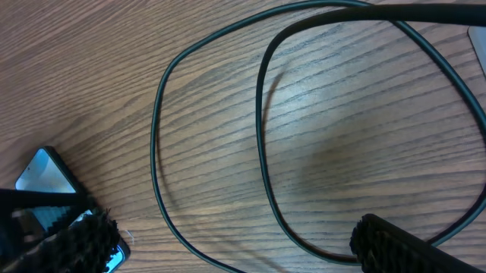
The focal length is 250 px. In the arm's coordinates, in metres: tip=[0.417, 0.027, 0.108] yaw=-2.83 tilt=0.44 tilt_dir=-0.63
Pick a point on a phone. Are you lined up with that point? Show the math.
Phone: pixel (46, 177)
Going straight down, the gripper lands at: (278, 166)
Offset right in the picture: about -0.255 m
Offset up in the picture: about -0.026 m
Picture right, in the arm's axes = (cos(yaw), sin(yaw)) = (cos(-2.83), sin(-2.83)) = (-0.952, -0.307)
Picture up, in the arm's axes = (-sin(yaw), cos(yaw)) = (0.307, -0.952)
Move = offset right * picture right + offset up * picture up = -0.255 * (-0.952, -0.307) + (-0.026) * (0.307, -0.952) = (0.235, 0.103) m
New position = tip + move = (0.417, 0.027) + (0.235, 0.103) = (0.652, 0.130) m
Distance to move = sqrt(0.235^2 + 0.103^2) = 0.257 m
Lined up (within 0.02 m)? 0.257 >= 0.02, so no
